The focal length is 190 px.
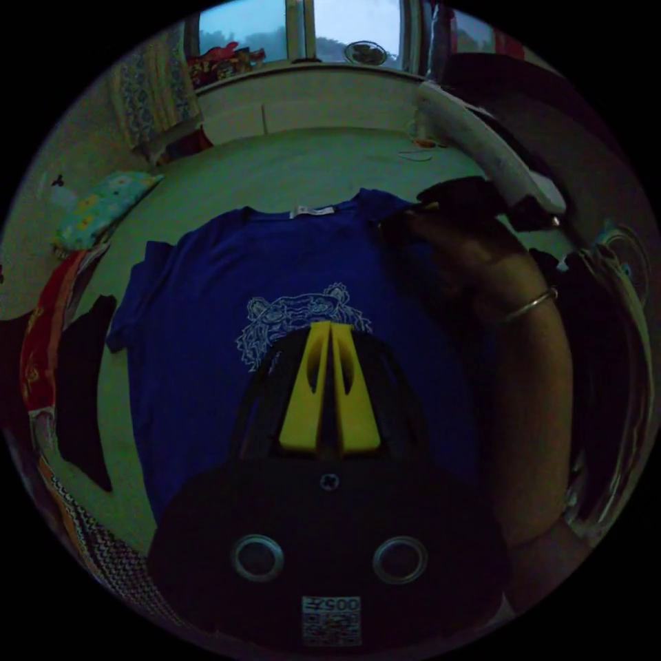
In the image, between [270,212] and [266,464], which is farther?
[270,212]

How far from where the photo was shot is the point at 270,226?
412mm

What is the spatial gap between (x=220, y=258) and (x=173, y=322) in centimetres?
17.5

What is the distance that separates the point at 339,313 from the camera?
0.331 meters

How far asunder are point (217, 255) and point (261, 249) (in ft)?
0.361

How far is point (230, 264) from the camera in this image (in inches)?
14.53

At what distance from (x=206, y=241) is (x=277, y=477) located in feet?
1.766

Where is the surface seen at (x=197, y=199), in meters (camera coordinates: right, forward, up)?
(-0.522, 0.520, 0.528)

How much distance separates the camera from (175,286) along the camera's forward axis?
339mm

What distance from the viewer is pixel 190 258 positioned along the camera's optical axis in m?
0.375

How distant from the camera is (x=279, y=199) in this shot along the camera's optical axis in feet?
1.549

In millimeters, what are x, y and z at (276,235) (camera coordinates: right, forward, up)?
(-129, 399, 231)

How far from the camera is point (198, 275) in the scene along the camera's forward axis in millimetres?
357

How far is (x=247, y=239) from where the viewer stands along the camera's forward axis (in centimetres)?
39.7

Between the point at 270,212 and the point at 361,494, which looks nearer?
the point at 361,494

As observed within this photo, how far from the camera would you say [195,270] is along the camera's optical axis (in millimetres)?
362

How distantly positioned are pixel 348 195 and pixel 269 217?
242 millimetres

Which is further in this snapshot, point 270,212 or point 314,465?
point 270,212

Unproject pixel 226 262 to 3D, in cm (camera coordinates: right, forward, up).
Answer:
(-23.3, 37.1, 16.2)

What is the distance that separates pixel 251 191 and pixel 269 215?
216 millimetres

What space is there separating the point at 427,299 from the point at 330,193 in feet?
1.401
